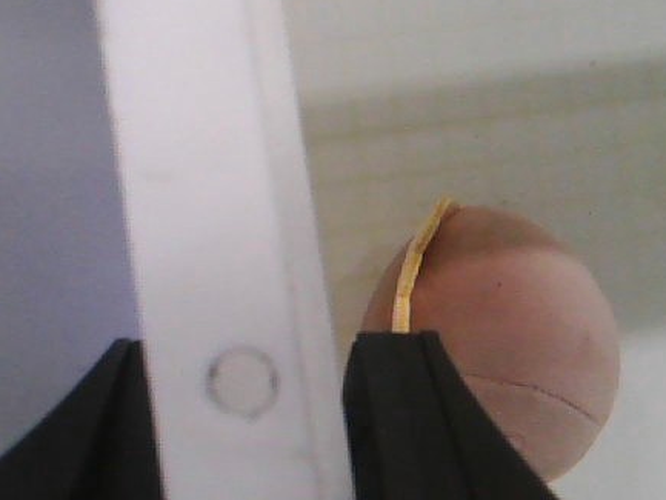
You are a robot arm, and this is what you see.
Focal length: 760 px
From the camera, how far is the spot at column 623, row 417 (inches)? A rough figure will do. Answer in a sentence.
The spot at column 623, row 417 sits 12 inches from the camera.
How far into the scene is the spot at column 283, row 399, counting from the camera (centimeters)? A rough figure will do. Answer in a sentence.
The spot at column 283, row 399 is at a depth of 7 centimeters.
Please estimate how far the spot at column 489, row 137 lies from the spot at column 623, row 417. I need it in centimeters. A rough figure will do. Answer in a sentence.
The segment joining the spot at column 489, row 137 and the spot at column 623, row 417 has a length of 12 centimeters.
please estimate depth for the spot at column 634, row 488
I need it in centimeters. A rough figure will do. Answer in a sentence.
The distance between the lens and the spot at column 634, row 488 is 32 centimeters.
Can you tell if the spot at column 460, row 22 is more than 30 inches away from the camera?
No.
